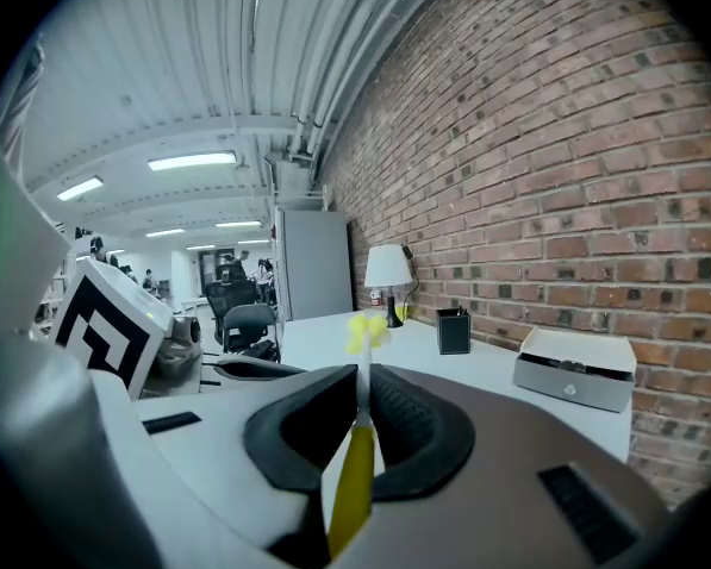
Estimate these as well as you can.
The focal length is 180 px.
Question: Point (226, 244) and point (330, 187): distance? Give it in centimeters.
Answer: 318.3 cm

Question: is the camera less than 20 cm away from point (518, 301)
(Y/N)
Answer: N

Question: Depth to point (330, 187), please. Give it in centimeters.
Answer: Point (330, 187) sits about 193.9 cm away.

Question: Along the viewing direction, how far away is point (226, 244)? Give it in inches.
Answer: Close to 143.5 in.

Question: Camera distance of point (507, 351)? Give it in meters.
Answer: Its depth is about 0.402 m.

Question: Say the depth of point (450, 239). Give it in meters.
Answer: 0.607 m from the camera.

